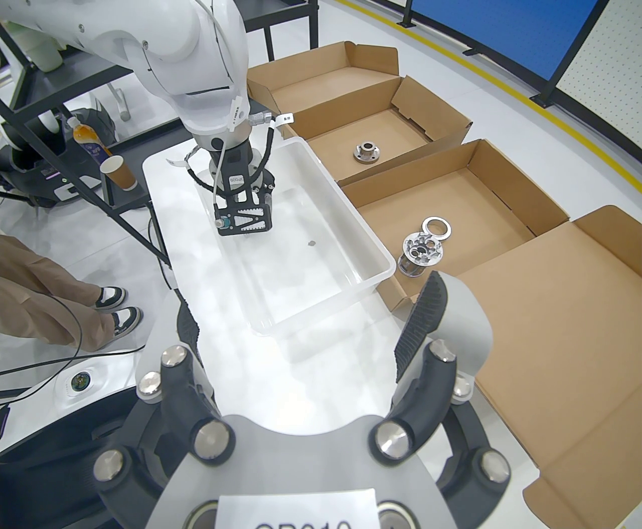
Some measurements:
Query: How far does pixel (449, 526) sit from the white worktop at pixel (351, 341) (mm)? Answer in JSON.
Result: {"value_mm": 313}
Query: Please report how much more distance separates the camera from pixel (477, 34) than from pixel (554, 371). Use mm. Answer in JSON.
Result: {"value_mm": 1493}
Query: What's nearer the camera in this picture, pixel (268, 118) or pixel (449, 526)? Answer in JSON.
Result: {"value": "pixel (449, 526)"}
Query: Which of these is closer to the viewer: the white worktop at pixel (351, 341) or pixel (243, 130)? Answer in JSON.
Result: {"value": "pixel (243, 130)"}
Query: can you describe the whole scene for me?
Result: a white robot arm with a dark gripper reaches over a clear plastic bin on a white table. open cardboard boxes sit to the right, a couple of them holding shiny metal parts, and the camera's own gripper fills the bottom of the view. someone in brown trousers and dark sneakers is standing on the left, and there are dark shelves behind the table.
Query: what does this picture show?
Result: it shows a robot workspace with an arm over a plastic bin, next to open cardboard boxes with metal parts in them.
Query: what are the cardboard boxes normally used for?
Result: packing, storing or shipping things
